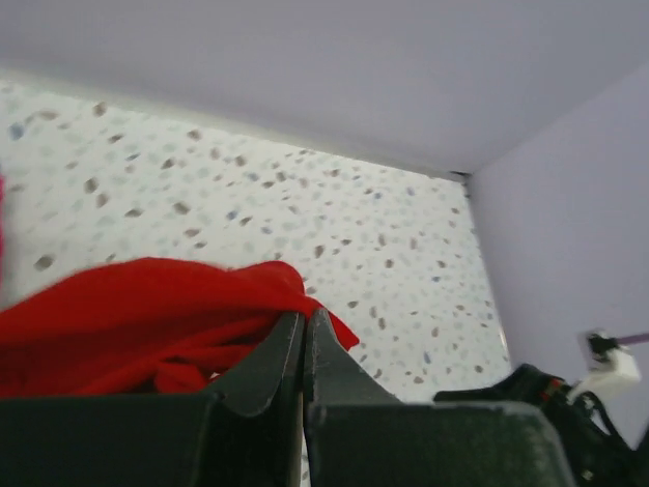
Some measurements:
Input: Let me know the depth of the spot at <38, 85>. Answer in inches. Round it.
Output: 21 in.
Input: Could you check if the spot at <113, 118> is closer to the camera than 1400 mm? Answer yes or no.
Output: Yes.
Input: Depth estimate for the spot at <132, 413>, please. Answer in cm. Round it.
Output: 3 cm.
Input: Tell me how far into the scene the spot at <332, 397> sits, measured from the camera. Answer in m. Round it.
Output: 0.07 m.
